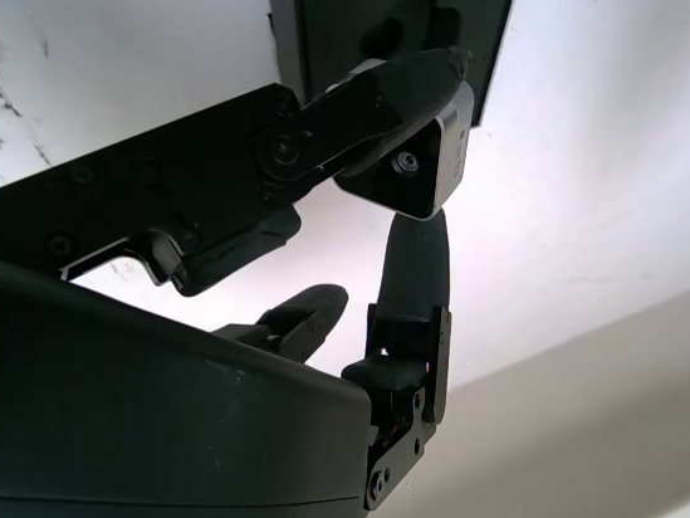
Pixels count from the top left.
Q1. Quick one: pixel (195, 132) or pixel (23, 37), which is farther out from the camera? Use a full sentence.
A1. Of the pair pixel (23, 37) and pixel (195, 132), the one farther out is pixel (23, 37).

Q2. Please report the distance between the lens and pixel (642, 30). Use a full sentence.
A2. In this image, the depth of pixel (642, 30) is roughly 288 mm.

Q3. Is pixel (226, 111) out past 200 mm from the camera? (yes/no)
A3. no

